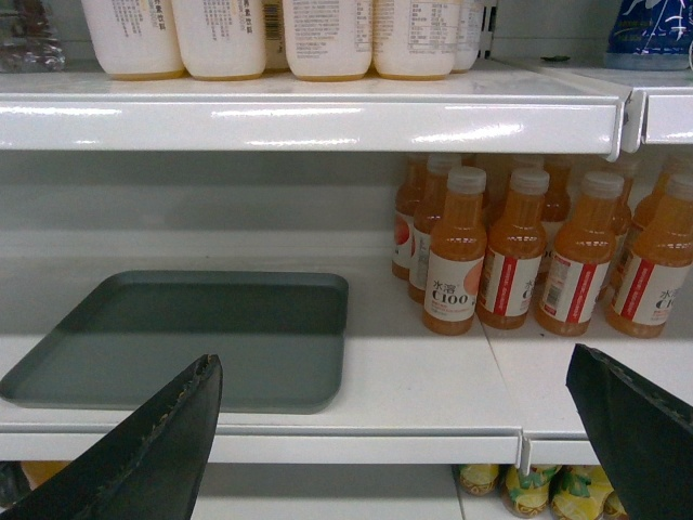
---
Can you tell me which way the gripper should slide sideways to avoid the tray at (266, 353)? Right.
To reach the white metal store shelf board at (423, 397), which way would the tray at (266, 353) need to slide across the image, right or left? Right.
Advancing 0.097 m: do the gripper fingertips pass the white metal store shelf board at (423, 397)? No.
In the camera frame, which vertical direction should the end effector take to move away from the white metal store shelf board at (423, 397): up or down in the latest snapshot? Up.
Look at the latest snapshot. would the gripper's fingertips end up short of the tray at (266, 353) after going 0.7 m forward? No.
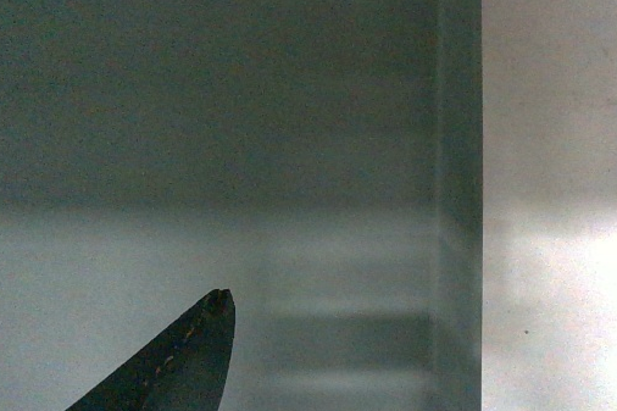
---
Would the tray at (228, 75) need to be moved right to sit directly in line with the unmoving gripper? Yes.
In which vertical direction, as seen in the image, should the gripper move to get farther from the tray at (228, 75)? Down.
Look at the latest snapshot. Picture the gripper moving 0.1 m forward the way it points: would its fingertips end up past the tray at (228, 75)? Yes.
